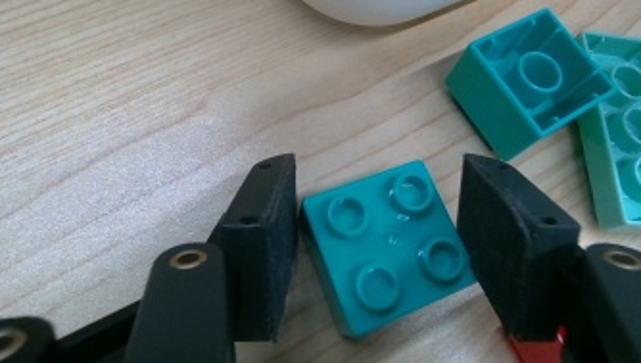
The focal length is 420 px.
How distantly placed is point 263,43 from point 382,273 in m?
0.078

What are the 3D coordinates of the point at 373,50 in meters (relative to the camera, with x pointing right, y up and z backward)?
(0.017, 0.042, -0.132)

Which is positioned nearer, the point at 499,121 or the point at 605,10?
the point at 499,121

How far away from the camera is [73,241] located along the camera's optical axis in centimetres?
10.4

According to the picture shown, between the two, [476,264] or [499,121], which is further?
[499,121]

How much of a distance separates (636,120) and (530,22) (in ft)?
0.158

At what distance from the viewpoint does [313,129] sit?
0.121 m

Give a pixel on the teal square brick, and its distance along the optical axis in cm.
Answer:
(386, 244), 10.4 cm

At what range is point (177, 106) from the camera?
11.8 centimetres

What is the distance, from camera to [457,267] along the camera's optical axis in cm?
8.7

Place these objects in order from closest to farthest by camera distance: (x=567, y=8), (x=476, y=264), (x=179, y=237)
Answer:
(x=476, y=264), (x=179, y=237), (x=567, y=8)

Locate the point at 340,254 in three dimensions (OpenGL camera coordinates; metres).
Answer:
(0.005, -0.018, -0.101)

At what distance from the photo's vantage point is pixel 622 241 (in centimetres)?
12.1

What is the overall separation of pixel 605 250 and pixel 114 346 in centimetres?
7.9

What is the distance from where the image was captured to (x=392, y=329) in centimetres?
10.5

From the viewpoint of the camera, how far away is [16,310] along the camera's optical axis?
0.097 m

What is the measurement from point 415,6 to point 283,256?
0.267ft

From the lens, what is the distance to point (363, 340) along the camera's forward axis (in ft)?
0.341

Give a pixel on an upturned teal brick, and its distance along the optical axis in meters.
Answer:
[528,79], 0.118 meters
